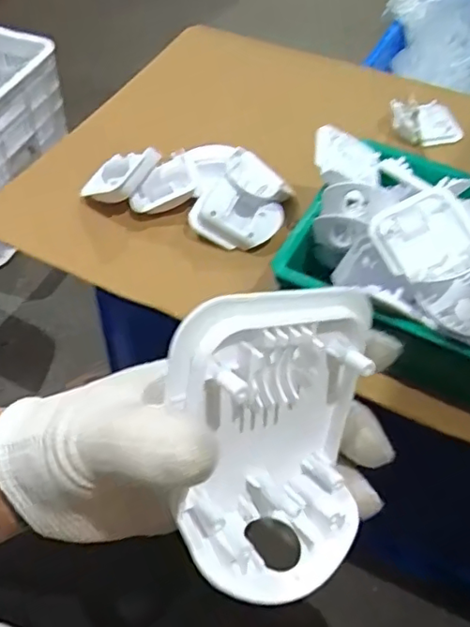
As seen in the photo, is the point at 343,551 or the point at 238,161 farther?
the point at 238,161

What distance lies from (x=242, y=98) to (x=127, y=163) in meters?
0.295

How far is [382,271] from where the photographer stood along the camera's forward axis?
0.570 meters

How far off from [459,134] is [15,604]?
773 millimetres

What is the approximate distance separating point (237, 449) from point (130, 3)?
1.919 metres

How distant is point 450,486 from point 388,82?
0.600 meters

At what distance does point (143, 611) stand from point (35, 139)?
38.56 inches

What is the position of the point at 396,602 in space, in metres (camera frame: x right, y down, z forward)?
(0.228, 0.409, 0.818)

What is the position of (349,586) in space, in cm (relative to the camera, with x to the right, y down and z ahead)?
(16.4, 39.2, 83.0)

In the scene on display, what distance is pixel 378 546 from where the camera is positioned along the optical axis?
2.665ft

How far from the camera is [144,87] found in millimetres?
914

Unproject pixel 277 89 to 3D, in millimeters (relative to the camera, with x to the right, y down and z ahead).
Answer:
(67, -353, 915)

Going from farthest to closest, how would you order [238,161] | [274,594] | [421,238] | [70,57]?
1. [70,57]
2. [238,161]
3. [421,238]
4. [274,594]

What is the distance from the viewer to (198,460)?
16.7cm

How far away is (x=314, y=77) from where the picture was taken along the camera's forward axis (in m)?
0.902

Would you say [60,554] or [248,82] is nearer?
[60,554]

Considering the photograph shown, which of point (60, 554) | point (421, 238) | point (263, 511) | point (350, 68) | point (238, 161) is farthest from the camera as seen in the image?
point (350, 68)

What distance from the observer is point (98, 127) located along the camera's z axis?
85.4cm

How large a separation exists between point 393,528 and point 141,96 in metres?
0.740

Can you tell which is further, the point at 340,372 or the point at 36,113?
the point at 36,113

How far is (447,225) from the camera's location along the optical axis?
549 mm

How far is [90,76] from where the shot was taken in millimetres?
1837

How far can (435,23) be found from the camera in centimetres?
103.8
